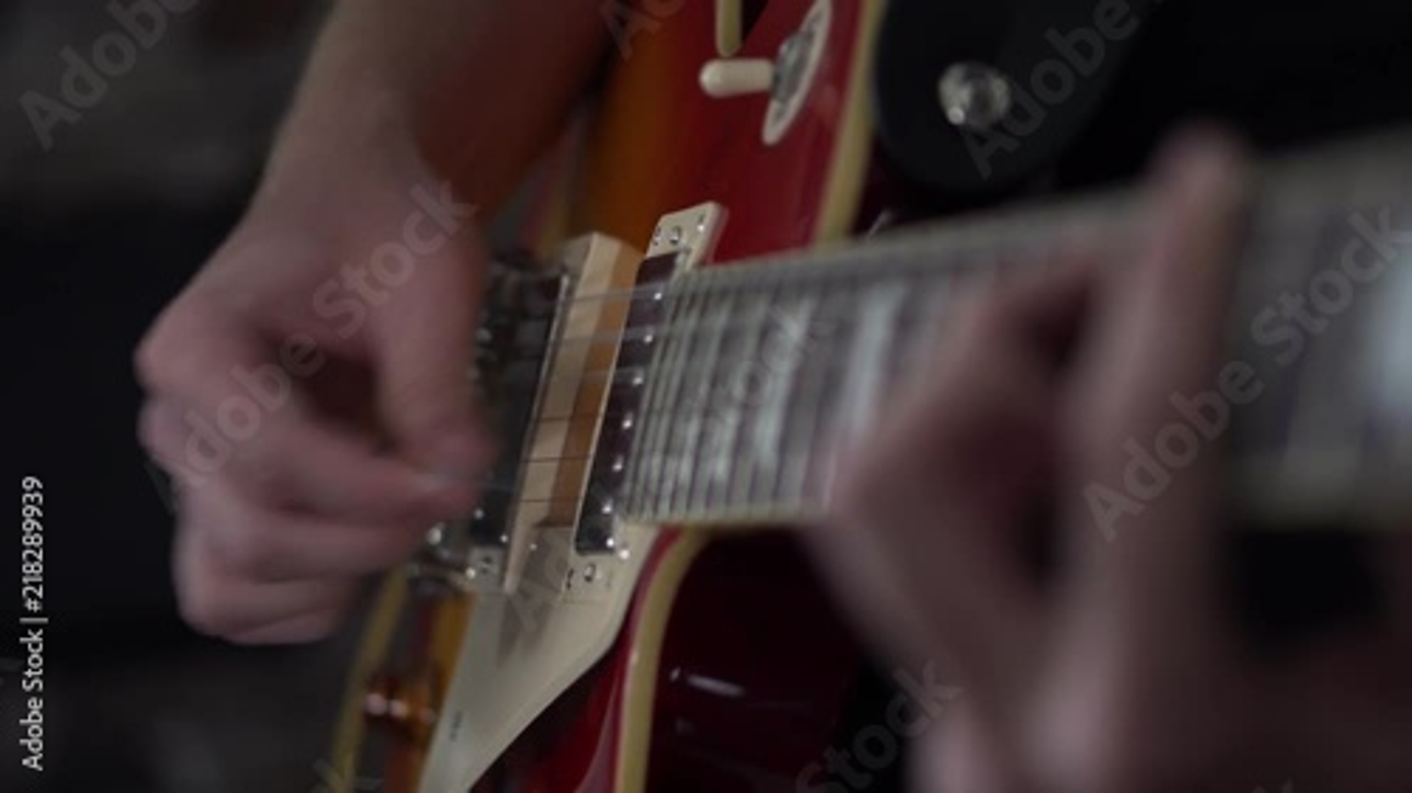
nearer to lens (the surface at <323, 503> / the surface at <1337, 404>) ... the surface at <1337, 404>
the fret wire at pixel <1328, 354> depth estimate ... 422 millimeters
the surface at <944, 464> camera depth ... 447 millimeters
the surface at <1184, 554> z-depth ... 425 millimeters
est. distance the fret wire at pixel <1328, 354> to the surface at <1184, 554> ... 41 millimeters
